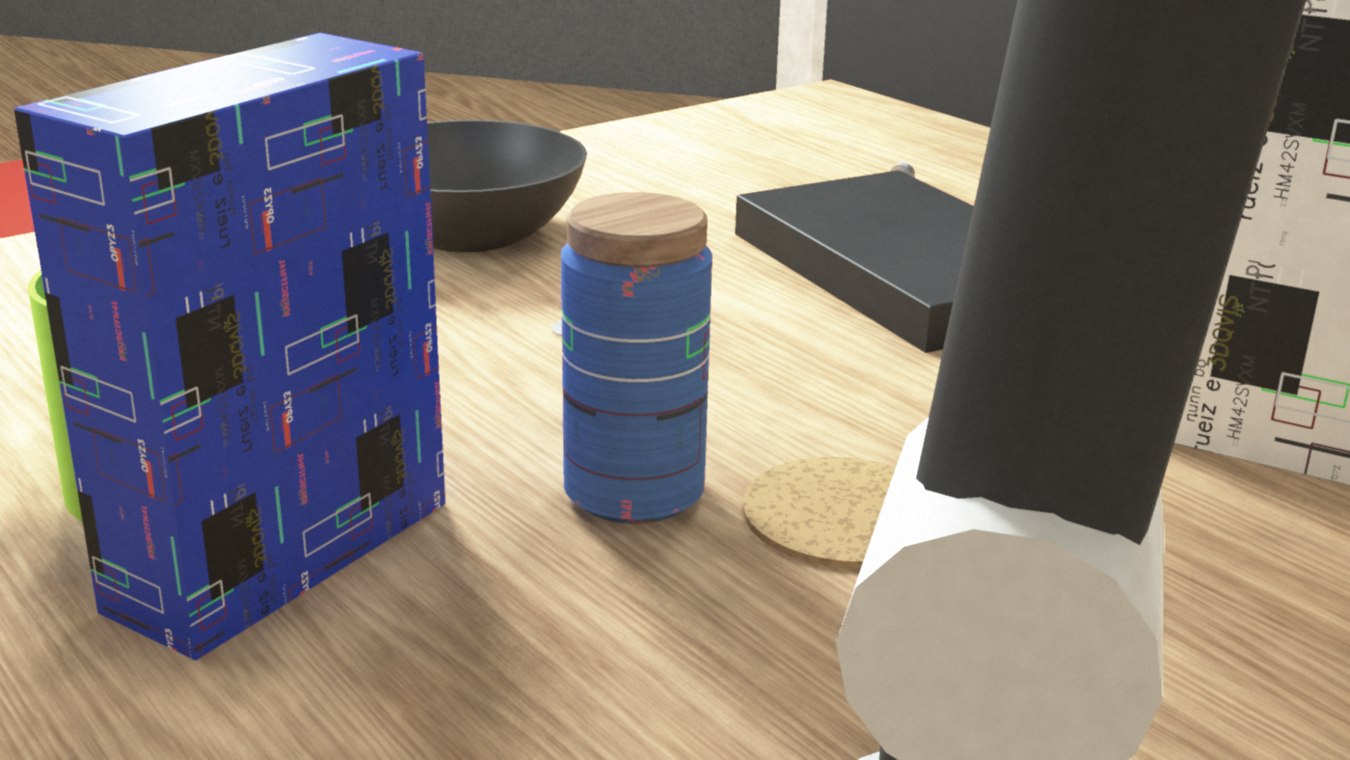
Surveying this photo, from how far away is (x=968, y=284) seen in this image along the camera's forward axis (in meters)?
0.40

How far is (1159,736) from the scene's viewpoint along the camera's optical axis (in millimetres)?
600

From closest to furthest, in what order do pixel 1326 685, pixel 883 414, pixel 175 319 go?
pixel 175 319, pixel 1326 685, pixel 883 414

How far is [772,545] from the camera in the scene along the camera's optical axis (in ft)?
2.36

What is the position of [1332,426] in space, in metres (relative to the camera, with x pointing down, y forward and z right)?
(0.024, 0.781, 0.334)

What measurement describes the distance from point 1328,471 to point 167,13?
437.4cm

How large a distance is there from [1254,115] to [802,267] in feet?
2.21

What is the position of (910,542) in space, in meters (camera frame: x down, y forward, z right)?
(0.043, 0.402, 0.062)

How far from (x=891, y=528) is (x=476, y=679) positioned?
0.841 ft

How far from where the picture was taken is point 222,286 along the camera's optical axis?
591 millimetres

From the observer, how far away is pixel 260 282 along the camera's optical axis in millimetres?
608

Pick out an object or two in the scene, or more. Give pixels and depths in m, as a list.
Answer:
- box [240, 324]: 0.604 m
- jar [635, 355]: 0.694 m

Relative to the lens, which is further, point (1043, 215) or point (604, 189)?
point (604, 189)

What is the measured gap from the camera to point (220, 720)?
0.60 metres

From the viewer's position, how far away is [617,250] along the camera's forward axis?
2.218ft

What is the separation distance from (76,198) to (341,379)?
14.2 centimetres

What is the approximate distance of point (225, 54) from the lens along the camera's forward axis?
15.064ft

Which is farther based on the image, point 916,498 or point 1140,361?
point 916,498
